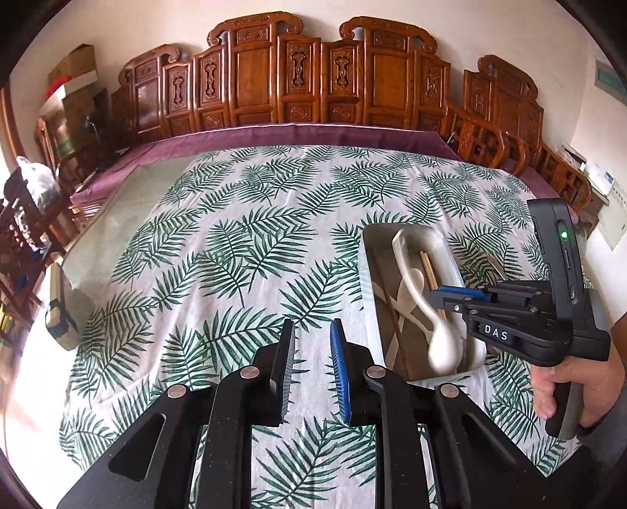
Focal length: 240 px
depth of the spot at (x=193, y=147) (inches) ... 36.6
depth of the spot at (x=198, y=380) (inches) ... 8.9
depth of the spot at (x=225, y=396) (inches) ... 2.6
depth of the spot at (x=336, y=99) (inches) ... 39.3
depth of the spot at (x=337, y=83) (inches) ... 37.2
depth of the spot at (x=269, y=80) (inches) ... 37.2
